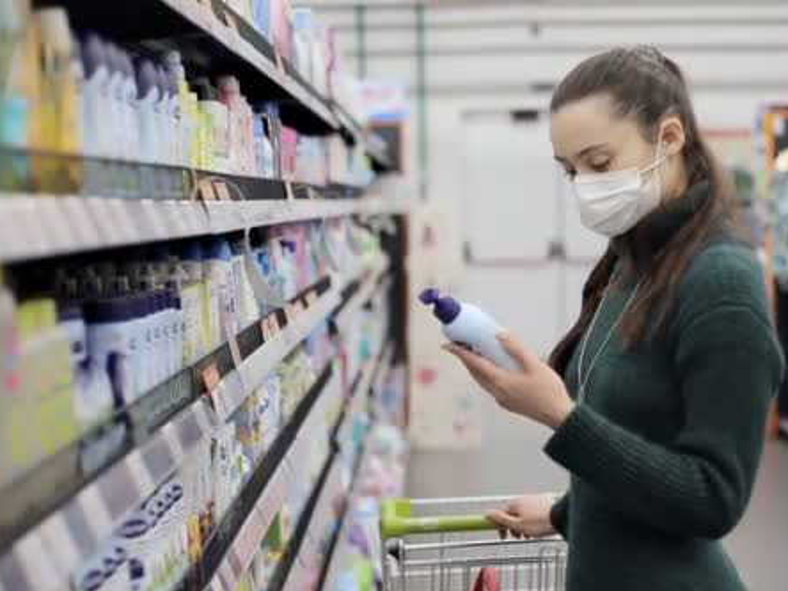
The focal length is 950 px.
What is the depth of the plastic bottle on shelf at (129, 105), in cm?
142.3
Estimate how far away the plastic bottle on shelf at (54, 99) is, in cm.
116.2
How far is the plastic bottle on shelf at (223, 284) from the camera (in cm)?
199.6
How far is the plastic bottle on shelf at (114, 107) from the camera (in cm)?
135.3
